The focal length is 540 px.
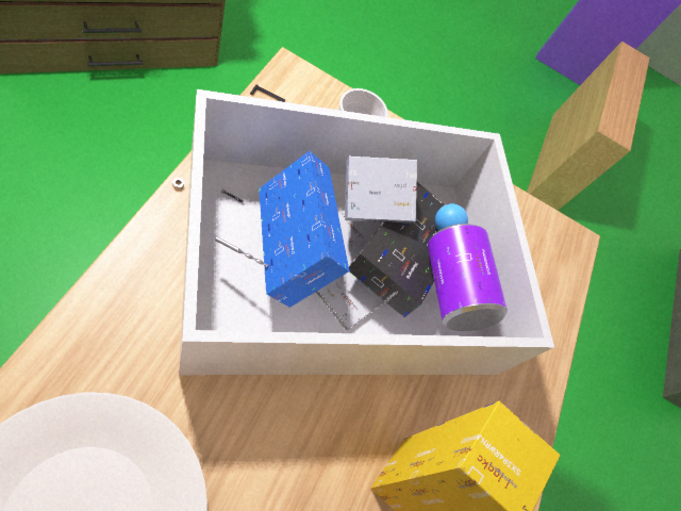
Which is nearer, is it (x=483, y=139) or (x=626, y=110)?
(x=483, y=139)

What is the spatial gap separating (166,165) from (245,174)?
92.1cm

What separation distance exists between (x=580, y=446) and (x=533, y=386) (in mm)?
1000

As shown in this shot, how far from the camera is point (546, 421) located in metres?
0.696

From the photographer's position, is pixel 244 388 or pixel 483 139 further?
pixel 483 139

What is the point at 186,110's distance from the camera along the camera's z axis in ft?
5.459

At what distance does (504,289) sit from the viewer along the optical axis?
683mm

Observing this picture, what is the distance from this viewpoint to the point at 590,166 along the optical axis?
1.693 metres

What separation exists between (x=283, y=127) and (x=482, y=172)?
283 millimetres

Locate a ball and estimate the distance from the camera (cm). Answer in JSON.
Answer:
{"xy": [450, 216], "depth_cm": 68.5}

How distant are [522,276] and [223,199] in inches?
15.23

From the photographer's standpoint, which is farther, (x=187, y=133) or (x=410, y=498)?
(x=187, y=133)

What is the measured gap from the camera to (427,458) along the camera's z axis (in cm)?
50.3

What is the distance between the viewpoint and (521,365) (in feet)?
2.371

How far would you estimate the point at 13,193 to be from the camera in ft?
4.559

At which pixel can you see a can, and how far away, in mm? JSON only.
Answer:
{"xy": [466, 278], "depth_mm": 601}

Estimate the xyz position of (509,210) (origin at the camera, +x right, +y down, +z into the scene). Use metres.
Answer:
(0.214, -0.057, 0.685)

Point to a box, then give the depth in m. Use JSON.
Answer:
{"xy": [469, 465], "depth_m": 0.421}

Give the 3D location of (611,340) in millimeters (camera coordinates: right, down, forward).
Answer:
(874, 273, 1743)

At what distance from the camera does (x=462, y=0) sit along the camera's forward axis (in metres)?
2.347
